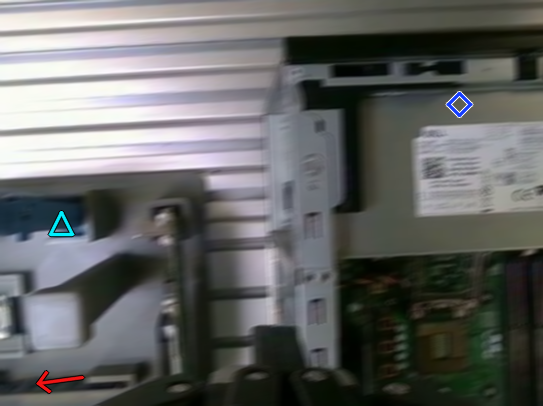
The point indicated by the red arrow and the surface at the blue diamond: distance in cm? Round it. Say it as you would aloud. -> thirty-five centimetres
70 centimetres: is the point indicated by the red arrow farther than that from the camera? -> no
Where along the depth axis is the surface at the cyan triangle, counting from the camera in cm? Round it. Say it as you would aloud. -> twenty-nine centimetres
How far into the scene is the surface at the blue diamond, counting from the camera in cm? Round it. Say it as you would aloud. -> twenty-three centimetres
